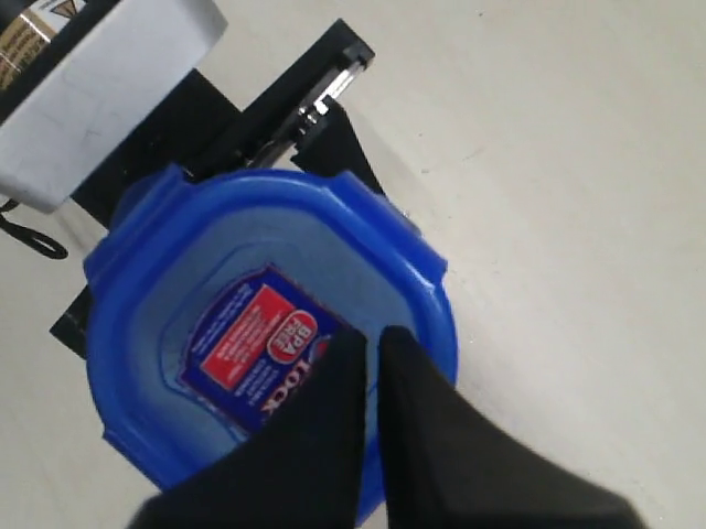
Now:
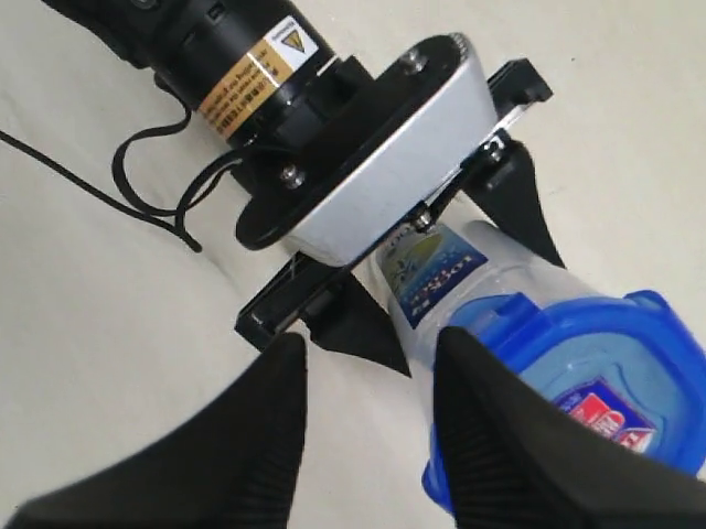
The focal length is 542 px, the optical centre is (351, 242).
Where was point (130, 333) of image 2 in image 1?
[41, 341]
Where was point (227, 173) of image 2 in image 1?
hidden
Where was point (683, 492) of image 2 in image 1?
on the gripper
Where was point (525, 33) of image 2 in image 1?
out of view
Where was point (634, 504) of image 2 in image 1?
on the gripper
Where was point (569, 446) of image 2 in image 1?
on the gripper
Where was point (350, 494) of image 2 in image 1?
hidden
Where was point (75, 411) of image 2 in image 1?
out of view
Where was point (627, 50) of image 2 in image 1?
out of view
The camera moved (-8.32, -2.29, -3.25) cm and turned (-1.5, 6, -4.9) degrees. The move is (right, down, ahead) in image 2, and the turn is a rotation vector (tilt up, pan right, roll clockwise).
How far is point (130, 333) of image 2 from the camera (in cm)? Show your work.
Same point in image 1: (41, 341)
Lens distortion: small
Corrected for the turn = (41, 341) rotated by (1.5, -6, 4.9) degrees = (-45, 302)
Shift in x = -45 - 130 = -175 px
Pixels from centre = -45 - 351 = -396 px
Depth = (focal length × move right - pixels from centre × move ahead) / shift = (542 × (-8.32) - (-396) × (-3.25)) / (-175) = (-4509.44 - 1287) / (-175) = -5796.44 / (-175) = 33.1 cm
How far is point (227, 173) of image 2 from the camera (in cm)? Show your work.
Same point in image 1: hidden, so can't triangulate
Depth by eye ≈ 34.1 cm
